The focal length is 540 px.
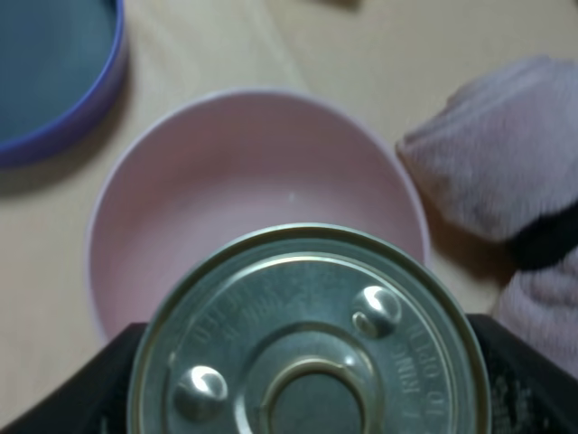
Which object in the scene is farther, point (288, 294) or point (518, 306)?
point (518, 306)

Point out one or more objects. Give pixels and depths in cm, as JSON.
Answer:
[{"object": "pink bowl", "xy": [243, 172], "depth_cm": 29.6}]

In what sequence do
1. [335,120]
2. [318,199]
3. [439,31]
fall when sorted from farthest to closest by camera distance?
[439,31]
[318,199]
[335,120]

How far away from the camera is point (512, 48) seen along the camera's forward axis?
35.3cm

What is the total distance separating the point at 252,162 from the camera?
0.29m

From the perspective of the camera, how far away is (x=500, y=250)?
12.79 inches

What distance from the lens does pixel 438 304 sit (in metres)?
0.10

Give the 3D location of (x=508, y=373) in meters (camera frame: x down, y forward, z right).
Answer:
(0.026, 0.094, 0.038)

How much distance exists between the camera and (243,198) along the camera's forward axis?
0.30 meters

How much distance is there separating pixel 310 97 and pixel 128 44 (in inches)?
5.02

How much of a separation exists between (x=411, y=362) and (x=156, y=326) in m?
0.04

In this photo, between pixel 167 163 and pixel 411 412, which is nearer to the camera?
pixel 411 412

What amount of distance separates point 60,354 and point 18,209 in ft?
0.26

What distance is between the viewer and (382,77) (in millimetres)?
337

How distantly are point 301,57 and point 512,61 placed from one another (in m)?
0.14

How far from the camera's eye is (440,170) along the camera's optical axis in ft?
0.92

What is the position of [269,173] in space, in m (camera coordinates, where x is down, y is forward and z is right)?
(-0.026, 0.298, -0.010)

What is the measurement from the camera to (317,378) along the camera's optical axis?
0.09 meters
